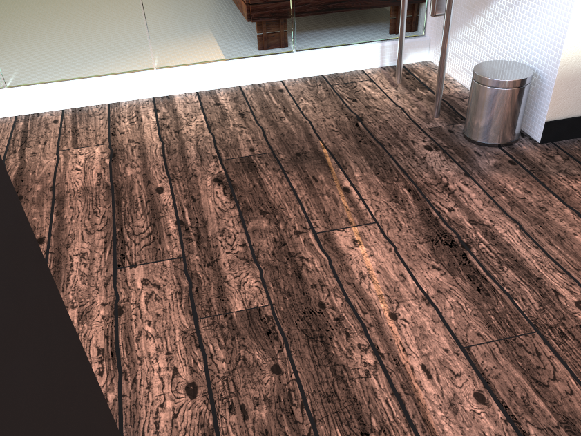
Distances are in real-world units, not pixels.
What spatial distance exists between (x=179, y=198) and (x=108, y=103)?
3.30 feet

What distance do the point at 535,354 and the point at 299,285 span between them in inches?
25.8

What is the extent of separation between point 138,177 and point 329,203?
2.47 ft

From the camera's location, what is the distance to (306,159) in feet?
7.87

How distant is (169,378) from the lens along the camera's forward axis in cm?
151

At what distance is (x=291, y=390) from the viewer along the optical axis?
1.47m

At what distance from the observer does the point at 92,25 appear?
2747 millimetres

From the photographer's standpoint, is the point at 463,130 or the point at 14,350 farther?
the point at 463,130

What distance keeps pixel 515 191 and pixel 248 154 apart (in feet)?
3.33

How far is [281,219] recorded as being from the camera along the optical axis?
2059 millimetres

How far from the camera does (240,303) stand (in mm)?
1723

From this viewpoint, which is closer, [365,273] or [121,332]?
[121,332]

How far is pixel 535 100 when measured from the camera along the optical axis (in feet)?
7.87

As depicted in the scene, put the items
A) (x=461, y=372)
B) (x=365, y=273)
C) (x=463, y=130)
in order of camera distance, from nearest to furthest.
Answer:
(x=461, y=372), (x=365, y=273), (x=463, y=130)

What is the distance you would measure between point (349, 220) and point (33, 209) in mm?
1121

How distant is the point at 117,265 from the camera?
1.89 metres

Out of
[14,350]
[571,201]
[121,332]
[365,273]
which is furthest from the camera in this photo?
[571,201]

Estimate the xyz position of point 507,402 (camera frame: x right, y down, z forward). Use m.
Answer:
(0.50, 0.43, 1.41)

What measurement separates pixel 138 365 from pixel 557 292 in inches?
45.3

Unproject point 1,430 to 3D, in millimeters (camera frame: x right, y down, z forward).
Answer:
(-302, 223, 636)

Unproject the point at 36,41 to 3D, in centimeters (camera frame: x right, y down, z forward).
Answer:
(-113, -79, 273)

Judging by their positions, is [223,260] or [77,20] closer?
[223,260]

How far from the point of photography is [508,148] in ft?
7.88
